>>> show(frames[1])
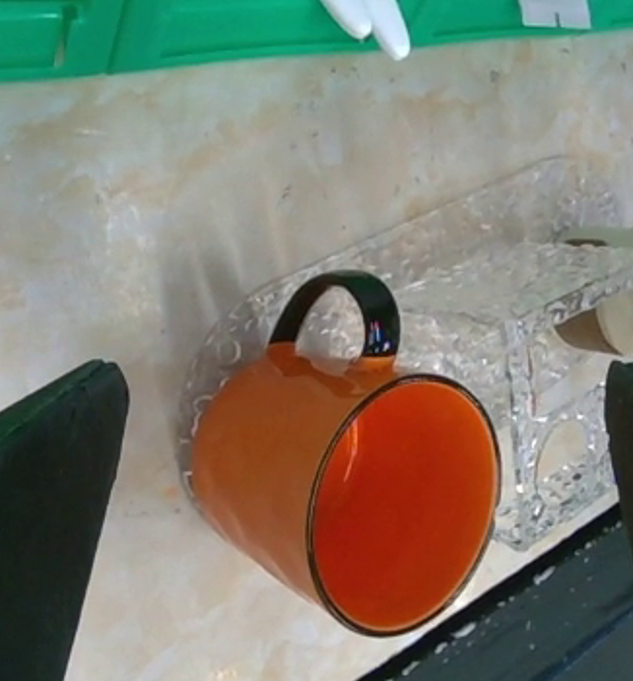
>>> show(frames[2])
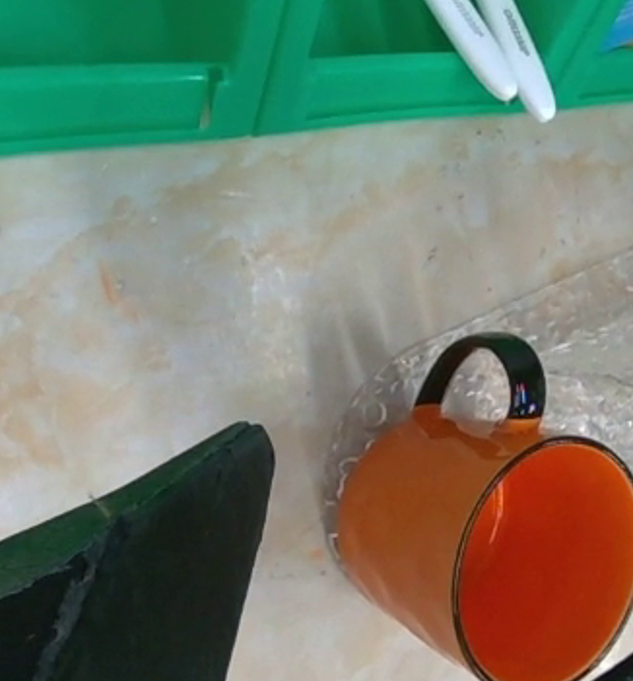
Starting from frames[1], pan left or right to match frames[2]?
left
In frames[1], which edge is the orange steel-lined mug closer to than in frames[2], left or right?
left
